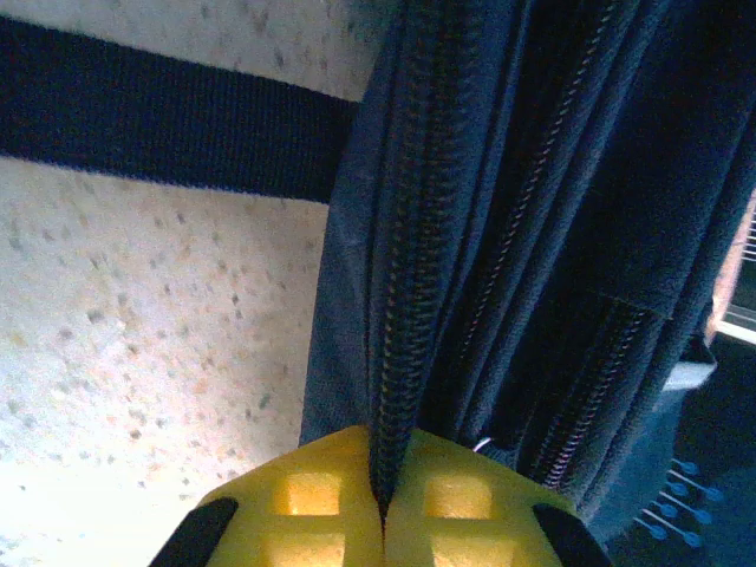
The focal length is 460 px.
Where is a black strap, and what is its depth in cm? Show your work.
Location: (154, 124)
Edge pixels: (151, 180), (179, 60)
Apparent size = √((179 - 151)² + (180 - 60)²) = 123 px
True size ≈ 2.7 cm
Distance = focal length · true size / apparent size = 460 · 2.7 / 123 = 10.1 cm
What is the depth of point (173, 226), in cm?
11.4
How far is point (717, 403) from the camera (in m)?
0.732
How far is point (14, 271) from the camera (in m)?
0.094
